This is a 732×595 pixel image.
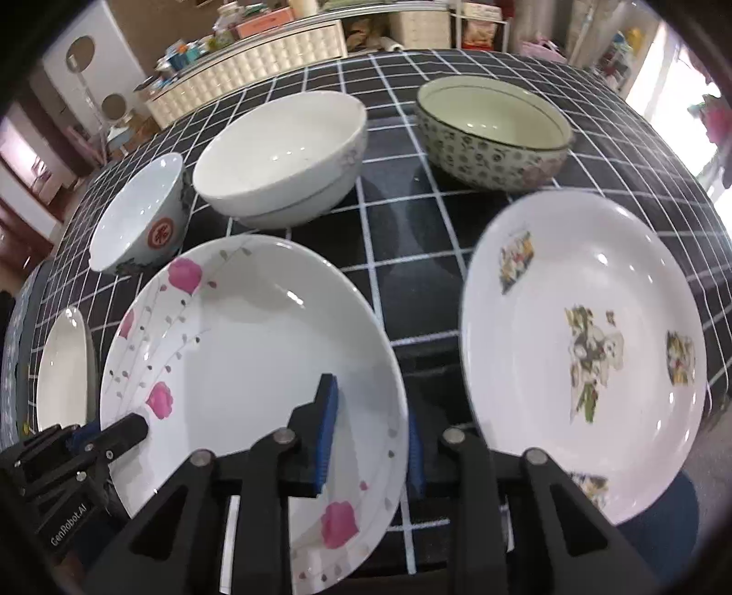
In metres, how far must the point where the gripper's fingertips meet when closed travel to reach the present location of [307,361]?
0.032

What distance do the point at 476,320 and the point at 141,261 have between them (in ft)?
0.695

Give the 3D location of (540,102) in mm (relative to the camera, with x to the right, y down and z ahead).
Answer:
(128, -153, 131)

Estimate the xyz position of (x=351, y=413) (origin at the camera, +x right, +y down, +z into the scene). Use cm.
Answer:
(-0.7, 4.4, 11.5)

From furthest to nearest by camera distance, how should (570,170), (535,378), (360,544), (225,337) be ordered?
(570,170) > (225,337) > (535,378) > (360,544)

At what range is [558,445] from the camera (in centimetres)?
10.1

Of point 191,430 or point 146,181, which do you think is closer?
point 191,430

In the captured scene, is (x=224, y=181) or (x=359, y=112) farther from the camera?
(x=224, y=181)

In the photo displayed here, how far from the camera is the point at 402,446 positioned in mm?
87

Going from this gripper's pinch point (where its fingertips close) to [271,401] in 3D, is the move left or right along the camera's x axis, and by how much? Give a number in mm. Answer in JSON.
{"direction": "left", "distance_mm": 49}

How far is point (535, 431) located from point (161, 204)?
24.9 centimetres

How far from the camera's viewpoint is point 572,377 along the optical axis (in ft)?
0.370

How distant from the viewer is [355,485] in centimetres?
10.1

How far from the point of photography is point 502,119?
16.3 cm

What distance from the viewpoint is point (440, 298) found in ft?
0.480

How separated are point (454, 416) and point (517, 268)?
0.270 feet

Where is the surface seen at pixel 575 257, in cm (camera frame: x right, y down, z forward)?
(12.5, -3.2, 13.1)

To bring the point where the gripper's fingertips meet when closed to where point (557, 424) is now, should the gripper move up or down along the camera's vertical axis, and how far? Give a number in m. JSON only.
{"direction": "down", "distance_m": 0.019}

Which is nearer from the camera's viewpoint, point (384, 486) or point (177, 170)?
point (384, 486)

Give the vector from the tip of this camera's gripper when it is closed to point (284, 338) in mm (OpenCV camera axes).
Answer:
(-43, -22, 9)

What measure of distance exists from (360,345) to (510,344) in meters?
0.073

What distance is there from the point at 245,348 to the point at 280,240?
0.061m

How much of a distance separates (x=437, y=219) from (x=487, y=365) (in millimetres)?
100

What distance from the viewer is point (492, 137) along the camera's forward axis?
6.84 inches

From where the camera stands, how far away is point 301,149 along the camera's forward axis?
0.588 ft

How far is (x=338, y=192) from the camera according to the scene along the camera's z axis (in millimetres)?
146

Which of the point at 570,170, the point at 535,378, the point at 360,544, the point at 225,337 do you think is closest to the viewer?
the point at 360,544
